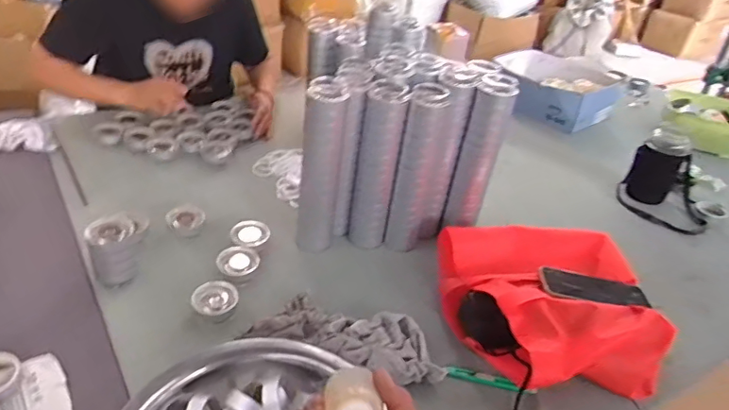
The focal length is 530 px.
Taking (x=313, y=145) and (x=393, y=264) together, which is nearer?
(x=313, y=145)

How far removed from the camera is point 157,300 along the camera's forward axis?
0.804 metres

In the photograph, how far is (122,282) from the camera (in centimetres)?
81.3

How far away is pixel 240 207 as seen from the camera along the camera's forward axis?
1.015 m

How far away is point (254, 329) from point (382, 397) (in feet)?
1.291

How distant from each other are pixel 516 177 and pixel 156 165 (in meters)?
0.812

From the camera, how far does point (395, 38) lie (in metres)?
1.196

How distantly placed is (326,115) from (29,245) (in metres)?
0.523

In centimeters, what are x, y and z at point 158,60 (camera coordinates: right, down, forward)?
(-47.7, -33.3, 122.9)

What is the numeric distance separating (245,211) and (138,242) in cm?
20.0

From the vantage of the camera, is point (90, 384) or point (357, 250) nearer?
point (90, 384)

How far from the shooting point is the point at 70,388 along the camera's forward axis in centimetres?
65.2

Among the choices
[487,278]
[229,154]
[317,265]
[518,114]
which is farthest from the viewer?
[518,114]

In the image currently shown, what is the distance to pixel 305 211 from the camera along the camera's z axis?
924 millimetres

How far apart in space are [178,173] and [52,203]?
0.236m

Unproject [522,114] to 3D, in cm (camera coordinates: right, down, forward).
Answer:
(42.5, -24.2, 142.8)

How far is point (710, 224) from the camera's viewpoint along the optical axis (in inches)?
39.33

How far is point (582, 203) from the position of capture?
1.135 metres

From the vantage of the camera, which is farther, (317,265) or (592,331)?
(317,265)

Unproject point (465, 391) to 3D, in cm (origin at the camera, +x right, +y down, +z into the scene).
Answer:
(13.6, 25.3, 72.2)

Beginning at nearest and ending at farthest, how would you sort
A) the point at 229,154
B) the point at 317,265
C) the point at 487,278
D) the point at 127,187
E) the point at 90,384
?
the point at 90,384 → the point at 487,278 → the point at 317,265 → the point at 127,187 → the point at 229,154

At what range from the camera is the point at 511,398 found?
693mm

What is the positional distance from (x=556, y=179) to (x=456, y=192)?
34.2cm
